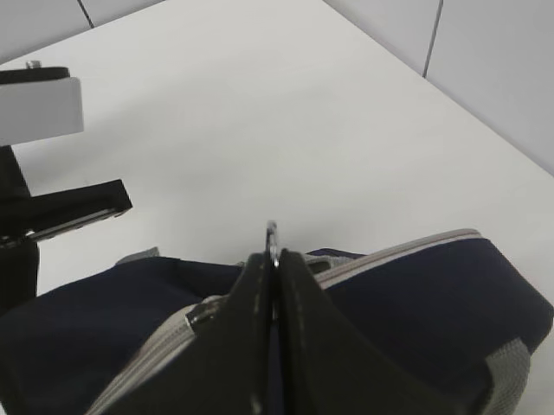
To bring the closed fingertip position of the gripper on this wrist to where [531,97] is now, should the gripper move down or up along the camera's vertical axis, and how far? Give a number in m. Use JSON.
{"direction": "up", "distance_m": 0.120}

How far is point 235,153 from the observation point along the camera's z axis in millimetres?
515

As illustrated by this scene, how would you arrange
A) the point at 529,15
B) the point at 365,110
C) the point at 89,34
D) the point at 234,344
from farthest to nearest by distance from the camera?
the point at 89,34 > the point at 365,110 > the point at 529,15 > the point at 234,344

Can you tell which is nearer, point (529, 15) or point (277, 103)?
point (529, 15)

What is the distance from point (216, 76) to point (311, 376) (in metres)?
0.583

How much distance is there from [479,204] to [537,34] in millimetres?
168

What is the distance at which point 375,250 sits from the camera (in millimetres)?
418

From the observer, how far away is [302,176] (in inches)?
19.03

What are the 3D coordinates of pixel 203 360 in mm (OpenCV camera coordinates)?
(-12, 28, 69)

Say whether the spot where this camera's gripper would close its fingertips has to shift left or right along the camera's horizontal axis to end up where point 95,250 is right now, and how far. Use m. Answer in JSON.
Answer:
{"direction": "left", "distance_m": 0.191}

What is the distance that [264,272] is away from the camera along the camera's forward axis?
0.101 m

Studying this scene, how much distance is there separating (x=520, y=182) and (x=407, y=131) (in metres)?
0.132

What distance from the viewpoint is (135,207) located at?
48.0cm

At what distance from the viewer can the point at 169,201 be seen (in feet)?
1.579

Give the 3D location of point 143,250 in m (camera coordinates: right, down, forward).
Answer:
(-0.142, 0.061, 0.445)

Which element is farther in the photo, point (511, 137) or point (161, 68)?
point (161, 68)

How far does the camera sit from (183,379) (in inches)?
2.51

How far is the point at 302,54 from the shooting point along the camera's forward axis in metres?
0.616

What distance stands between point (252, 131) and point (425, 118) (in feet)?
0.695

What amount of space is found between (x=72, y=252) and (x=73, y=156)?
0.146m

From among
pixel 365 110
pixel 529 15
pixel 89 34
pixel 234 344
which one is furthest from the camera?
pixel 89 34

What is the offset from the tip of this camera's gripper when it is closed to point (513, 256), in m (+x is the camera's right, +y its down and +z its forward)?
(0.220, 0.035, 0.278)

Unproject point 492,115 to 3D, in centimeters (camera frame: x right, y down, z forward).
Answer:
(24.2, -8.7, 48.5)

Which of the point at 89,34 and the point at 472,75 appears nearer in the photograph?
the point at 472,75

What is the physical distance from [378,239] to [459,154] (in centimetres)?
14.7

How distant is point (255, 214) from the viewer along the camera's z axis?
1.503 feet

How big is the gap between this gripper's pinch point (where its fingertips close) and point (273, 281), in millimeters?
21
